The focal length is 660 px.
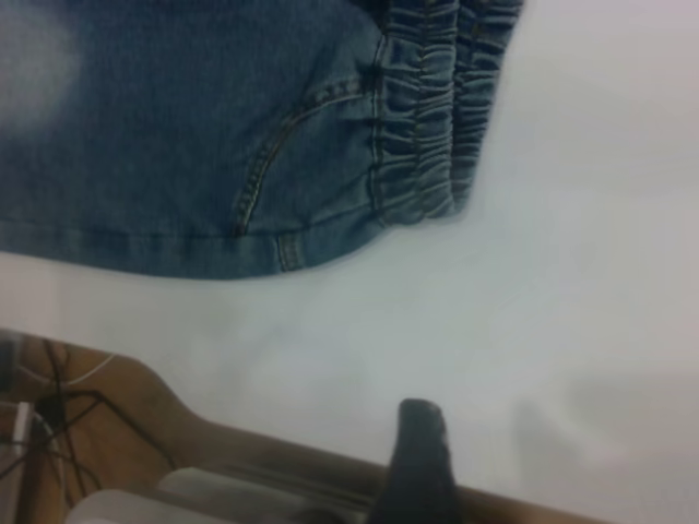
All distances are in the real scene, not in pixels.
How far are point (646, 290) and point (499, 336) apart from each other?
0.073 metres

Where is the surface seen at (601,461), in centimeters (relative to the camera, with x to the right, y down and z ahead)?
(12.4, 9.3, 32.3)

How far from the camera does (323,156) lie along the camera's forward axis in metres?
0.362

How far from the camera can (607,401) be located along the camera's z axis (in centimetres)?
32.6

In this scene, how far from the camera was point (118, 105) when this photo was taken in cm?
40.9

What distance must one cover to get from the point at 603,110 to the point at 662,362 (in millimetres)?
131

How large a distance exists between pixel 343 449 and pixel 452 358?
75 mm

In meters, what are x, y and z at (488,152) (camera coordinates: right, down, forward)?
(0.077, -0.062, 0.356)

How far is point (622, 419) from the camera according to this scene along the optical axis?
0.323 m

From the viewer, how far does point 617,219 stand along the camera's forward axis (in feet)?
1.103

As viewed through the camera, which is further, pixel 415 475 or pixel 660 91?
pixel 660 91

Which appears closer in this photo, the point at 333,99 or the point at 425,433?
the point at 425,433

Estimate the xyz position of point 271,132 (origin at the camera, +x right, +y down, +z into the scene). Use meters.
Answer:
(-0.041, -0.077, 0.376)

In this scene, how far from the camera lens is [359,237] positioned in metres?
0.352

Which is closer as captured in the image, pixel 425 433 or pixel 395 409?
pixel 425 433

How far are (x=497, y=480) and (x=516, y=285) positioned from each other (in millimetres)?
98

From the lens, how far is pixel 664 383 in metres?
0.321

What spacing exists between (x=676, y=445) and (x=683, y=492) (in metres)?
0.022

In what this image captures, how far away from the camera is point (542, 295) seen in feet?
1.114

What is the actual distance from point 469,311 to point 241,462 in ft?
0.486

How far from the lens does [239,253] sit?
0.366 m
